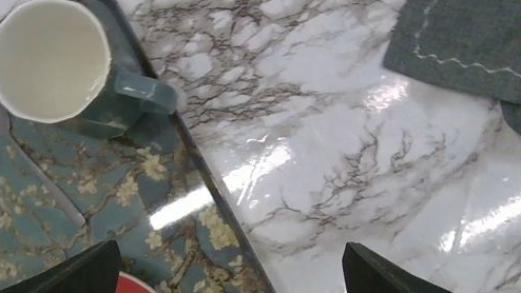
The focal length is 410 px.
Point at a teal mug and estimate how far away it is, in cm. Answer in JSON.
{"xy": [55, 73], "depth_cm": 30.0}
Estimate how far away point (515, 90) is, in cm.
31.8
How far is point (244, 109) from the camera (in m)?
0.366
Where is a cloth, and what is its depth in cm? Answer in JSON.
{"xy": [488, 23], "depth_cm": 31.8}
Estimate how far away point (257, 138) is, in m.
0.365
